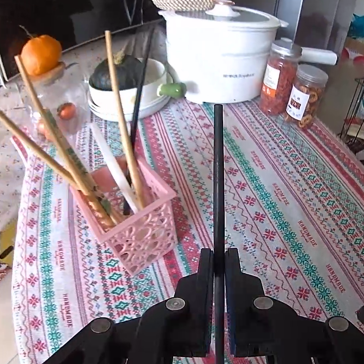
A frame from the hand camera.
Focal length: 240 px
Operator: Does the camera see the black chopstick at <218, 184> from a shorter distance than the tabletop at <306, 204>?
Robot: yes
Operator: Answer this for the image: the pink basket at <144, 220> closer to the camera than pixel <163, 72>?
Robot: yes
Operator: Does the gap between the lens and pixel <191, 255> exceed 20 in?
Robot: no
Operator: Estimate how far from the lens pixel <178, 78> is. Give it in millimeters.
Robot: about 465 mm
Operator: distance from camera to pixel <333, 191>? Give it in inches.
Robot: about 12.9 in
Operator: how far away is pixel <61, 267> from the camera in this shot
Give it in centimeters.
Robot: about 26.8 cm
